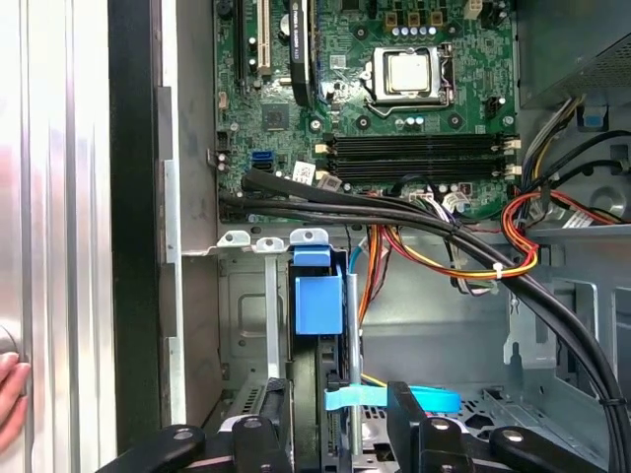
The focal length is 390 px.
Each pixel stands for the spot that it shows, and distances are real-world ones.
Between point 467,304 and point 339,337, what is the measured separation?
0.193m

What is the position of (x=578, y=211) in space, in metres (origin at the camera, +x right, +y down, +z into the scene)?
(0.189, -0.022, 0.278)

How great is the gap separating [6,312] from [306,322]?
0.311m

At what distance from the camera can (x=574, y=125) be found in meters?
0.325

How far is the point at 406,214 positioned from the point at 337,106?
0.397ft

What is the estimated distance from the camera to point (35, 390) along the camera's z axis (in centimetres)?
33.5

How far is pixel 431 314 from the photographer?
1.094 feet

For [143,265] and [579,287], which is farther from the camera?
[579,287]

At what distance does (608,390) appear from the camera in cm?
19.8

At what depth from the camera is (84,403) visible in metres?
0.334

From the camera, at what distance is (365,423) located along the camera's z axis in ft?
0.926

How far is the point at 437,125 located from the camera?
318 mm

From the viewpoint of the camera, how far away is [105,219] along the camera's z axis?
1.099ft

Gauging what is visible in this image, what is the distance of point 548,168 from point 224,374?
12.26 inches

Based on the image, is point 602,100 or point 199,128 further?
point 602,100

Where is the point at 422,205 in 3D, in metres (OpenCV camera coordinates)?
(0.078, -0.026, 0.285)

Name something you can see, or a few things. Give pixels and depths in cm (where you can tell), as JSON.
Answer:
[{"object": "light-blue cable", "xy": [424, 399]}, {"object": "board", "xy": [393, 100], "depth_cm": 31.5}, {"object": "disk", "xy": [317, 301], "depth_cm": 17.7}]

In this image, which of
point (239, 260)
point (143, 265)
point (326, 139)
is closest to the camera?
point (143, 265)
